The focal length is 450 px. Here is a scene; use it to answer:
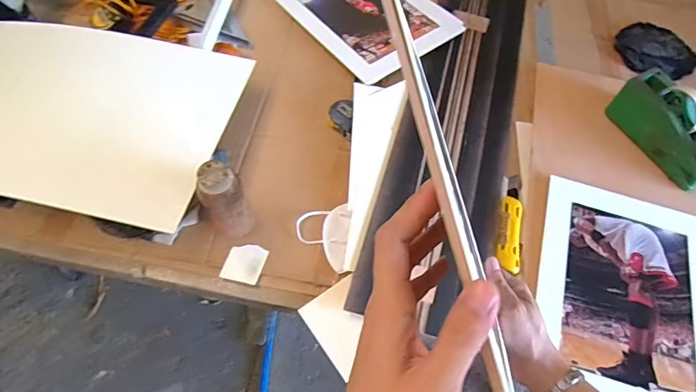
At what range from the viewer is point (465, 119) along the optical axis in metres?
0.820

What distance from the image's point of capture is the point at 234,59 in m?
0.848

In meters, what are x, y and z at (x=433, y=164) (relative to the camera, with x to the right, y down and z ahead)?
(0.047, -0.017, 0.244)

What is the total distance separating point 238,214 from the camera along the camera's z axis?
0.678 m

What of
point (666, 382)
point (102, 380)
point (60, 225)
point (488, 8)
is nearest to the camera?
point (666, 382)

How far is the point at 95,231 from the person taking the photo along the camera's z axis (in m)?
0.730

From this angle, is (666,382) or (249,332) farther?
(249,332)

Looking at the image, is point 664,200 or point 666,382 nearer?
point 666,382

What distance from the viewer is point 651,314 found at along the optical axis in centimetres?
64.3

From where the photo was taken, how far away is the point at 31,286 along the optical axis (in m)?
1.491

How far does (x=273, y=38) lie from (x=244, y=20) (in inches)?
3.52

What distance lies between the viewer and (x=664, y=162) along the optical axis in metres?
0.747

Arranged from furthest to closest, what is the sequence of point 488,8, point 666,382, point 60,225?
1. point 488,8
2. point 60,225
3. point 666,382

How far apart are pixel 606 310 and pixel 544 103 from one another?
0.391m

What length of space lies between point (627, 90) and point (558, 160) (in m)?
0.170

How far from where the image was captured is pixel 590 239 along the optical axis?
27.40 inches

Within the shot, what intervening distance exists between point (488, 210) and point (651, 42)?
0.584 metres

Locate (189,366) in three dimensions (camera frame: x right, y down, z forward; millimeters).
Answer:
(-455, 490, 1353)

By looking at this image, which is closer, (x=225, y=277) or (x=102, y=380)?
(x=225, y=277)

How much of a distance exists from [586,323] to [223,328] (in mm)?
1073

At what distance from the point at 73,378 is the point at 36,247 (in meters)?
0.788

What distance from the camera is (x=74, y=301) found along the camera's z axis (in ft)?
4.764

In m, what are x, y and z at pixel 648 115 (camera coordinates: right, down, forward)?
(0.520, -0.140, 0.745)
